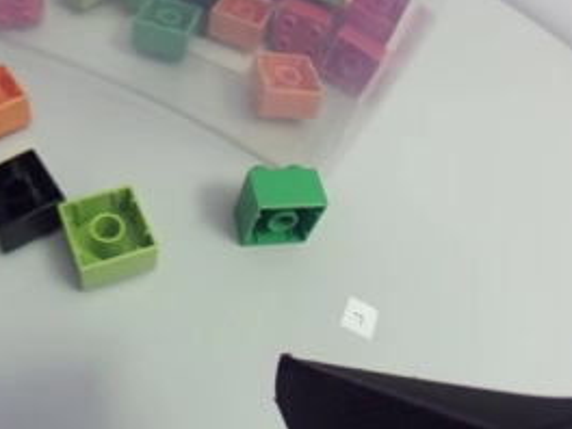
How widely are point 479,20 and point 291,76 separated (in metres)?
0.335

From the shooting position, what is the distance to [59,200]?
178 mm

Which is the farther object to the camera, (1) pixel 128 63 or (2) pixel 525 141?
(2) pixel 525 141

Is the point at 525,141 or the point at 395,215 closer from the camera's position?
the point at 395,215

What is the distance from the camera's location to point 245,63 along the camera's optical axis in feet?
0.668

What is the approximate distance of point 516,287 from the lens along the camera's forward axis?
26.0 centimetres

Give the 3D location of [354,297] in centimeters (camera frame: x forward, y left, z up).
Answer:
(22.2, -3.2, -3.7)

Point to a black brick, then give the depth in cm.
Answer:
[18,193], 18.3 cm

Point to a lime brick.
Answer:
[107,235]

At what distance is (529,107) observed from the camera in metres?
0.373

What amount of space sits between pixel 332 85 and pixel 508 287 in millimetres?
153

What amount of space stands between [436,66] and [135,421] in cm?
31.9

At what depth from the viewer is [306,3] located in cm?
16.8

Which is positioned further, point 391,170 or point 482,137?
point 482,137

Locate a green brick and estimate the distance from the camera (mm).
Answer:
(282,202), 199 mm

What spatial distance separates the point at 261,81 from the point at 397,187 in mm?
102

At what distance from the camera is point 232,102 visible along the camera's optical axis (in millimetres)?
227

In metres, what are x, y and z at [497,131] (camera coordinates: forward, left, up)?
(0.334, -0.158, 0.060)

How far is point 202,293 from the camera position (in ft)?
0.659

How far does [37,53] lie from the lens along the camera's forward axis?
25.1 cm
